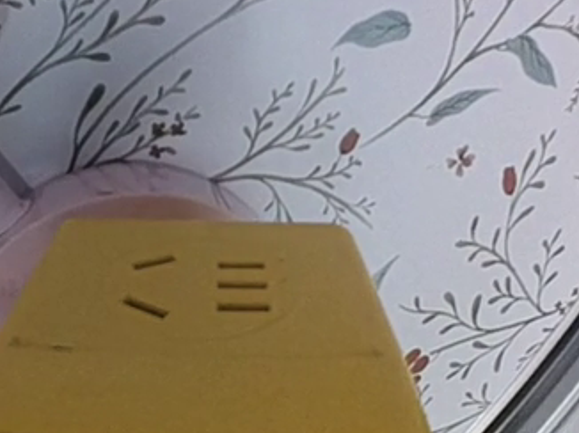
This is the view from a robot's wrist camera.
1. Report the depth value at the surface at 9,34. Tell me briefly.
Roughly 14.0 cm from the viewpoint.
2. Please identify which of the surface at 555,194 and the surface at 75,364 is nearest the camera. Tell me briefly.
That's the surface at 75,364.
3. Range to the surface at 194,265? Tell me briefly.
9.7 cm from the camera.
